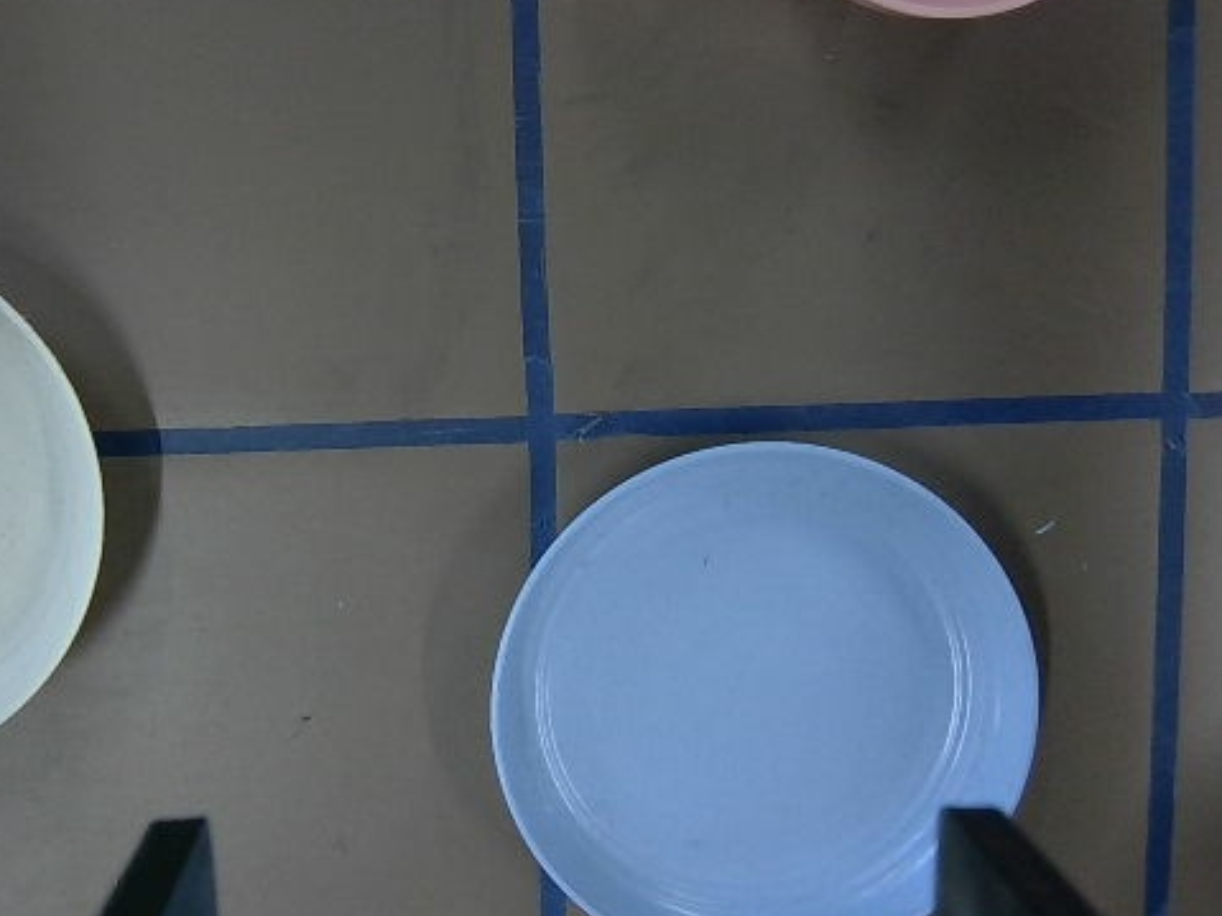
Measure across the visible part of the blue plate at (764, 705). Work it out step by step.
Physical size ≈ 20.2 cm
Opposite edges: (587, 915), (933, 495)
Size in the image = sqrt((933 - 587)^2 + (915 - 495)^2) = 544 px
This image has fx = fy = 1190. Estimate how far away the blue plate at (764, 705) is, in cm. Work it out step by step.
Distance from the camera = focal length * physical size / size in the image = 1190 * 20.2 / 544 = 44.2 cm
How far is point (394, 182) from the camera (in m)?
0.44
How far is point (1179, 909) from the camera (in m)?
0.47
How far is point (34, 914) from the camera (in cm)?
47.0
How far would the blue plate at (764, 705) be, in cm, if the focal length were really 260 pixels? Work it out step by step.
Distance from the camera = focal length * physical size / size in the image = 260 * 20.2 / 544 = 9.7 cm
